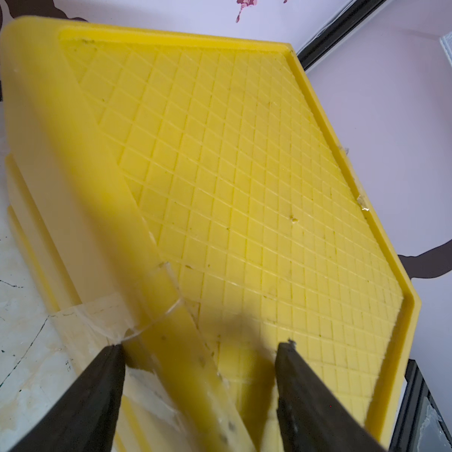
(1) Should the TCP slide left or right to align with the chest at pixel column 240, row 156?
Solution: right
(2) Would moving the gripper 25 millimetres in its pointing direction leave it still before the chest at pixel column 240, row 156?
Solution: Yes
(3) wrist view, fingers at the chest at pixel column 240, row 156, up or down?
Solution: up
